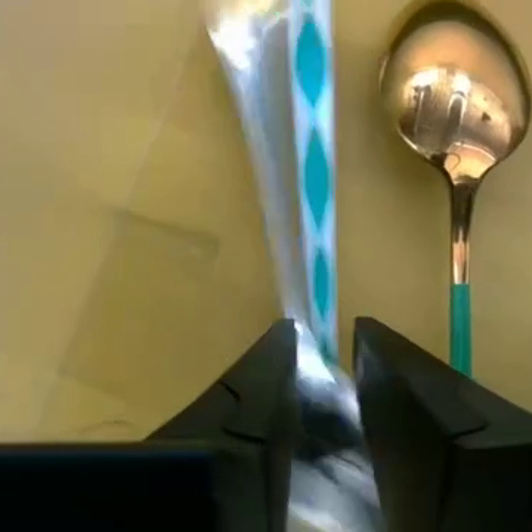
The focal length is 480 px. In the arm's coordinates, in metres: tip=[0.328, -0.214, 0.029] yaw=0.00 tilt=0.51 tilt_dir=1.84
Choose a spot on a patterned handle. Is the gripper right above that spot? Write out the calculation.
Patterned handle: at (318, 333)
Spot straight below the gripper: (340, 342)
Error right in the image ≈ -0.006 m
Error up in the image ≈ 0.002 m
Image right, in the arm's axes = (cos(yaw), sin(yaw)) = (cos(0.00), sin(0.00)) = (1.000, 0.000)
Image up, in the arm's axes = (-sin(yaw), cos(yaw)) = (0.000, 1.000)
Move = error right × image right + error up × image up = -0.006 × (1.000, 0.000) + 0.002 × (0.000, 1.000) = (-0.006, 0.002) m
Goal = tip + move = (0.328, -0.214) + (-0.006, 0.002) = (0.322, -0.212) m
Length of the move = √((-0.006)² + 0.002²) = 0.006 m
Lined up (within 0.02 m)? 0.006 < 0.02, so yes
